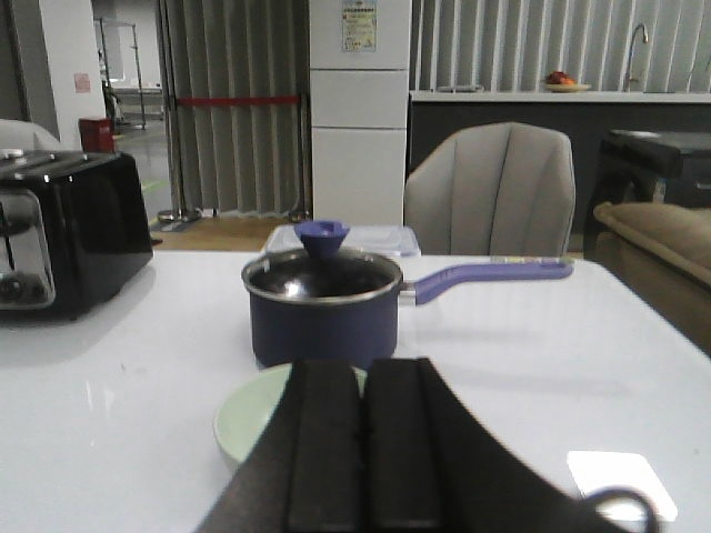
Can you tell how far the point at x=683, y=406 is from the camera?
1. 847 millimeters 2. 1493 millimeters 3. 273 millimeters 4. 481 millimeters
4
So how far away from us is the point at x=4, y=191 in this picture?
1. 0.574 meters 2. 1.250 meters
1
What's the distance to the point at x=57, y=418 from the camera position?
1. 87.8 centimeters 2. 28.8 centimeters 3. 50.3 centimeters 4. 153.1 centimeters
3
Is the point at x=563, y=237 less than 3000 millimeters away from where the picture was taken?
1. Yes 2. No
1
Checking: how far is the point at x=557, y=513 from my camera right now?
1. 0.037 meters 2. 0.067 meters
2
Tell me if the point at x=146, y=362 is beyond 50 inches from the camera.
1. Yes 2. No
2
